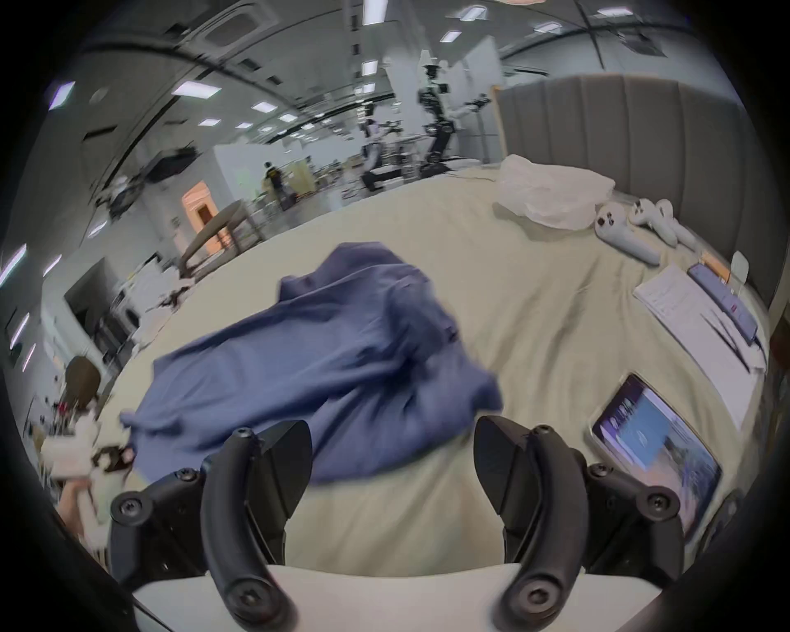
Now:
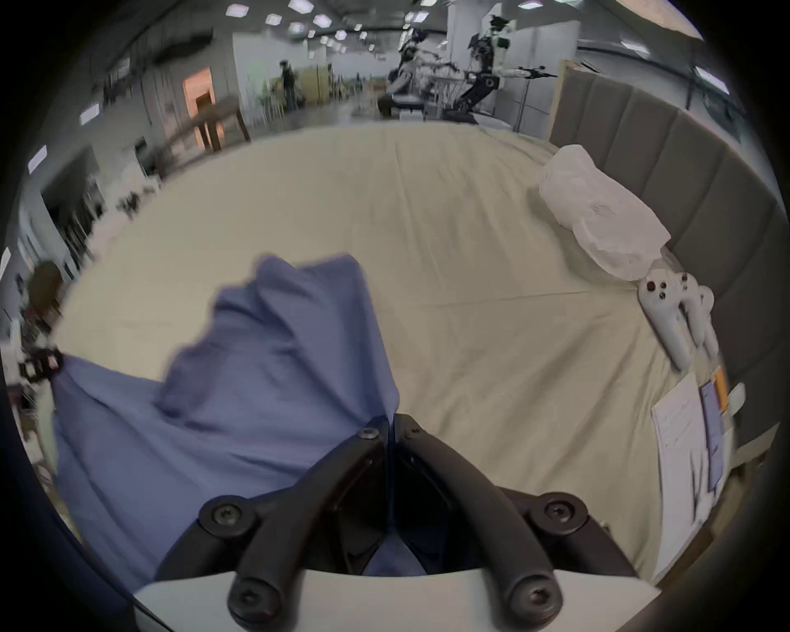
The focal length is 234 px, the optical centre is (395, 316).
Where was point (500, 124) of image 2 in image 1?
[469, 162]
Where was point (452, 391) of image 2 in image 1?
[464, 320]
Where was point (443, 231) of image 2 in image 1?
[436, 248]
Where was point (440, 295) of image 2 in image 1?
[442, 279]
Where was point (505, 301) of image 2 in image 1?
[486, 269]
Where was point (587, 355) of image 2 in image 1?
[558, 278]
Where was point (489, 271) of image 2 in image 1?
[471, 259]
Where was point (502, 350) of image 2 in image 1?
[491, 293]
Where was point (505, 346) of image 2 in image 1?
[492, 290]
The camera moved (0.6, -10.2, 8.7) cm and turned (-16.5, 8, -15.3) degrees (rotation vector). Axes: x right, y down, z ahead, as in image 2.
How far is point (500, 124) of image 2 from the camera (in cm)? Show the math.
Same point in image 1: (469, 162)
Lens distortion: too large to triangulate
Estimated depth ≈ 163.2 cm
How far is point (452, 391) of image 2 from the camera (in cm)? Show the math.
Same point in image 1: (464, 320)
Lens distortion: small
With the camera's turn undone = (464, 320) rotated by (16.5, -8, 15.3) degrees = (437, 267)
Parallax in y = 267 − 391 = -124 px
Pixels from centre = 267 − 316 = -49 px
Depth = (focal length × move down − pixels from centre × move ahead) ÷ parallax = (234 × (-10.2) − (-49) × 8.7) ÷ (-124) = (-2386.8 − (-426.3)) ÷ (-124) = -1960.5 ÷ (-124) = 15.8 cm
